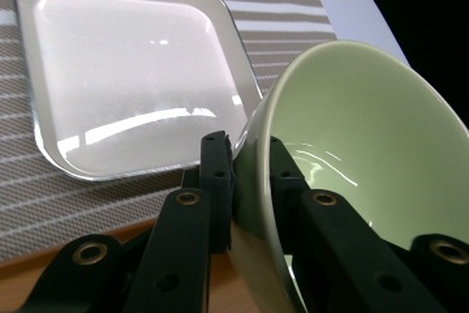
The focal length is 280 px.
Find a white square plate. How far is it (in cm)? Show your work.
Pixel: (125, 72)
Edges: (32, 94), (248, 63)
Size in pixels = sqrt((248 - 32)^2 + (94 - 63)^2) = 218 px
Actual size: about 15.1 cm
Distance = focal length * actual size / size in pixels = 280 * 15.1 / 218 = 19.4 cm
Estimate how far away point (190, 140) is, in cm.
19.7
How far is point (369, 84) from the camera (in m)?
0.121
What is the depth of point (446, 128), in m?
0.118
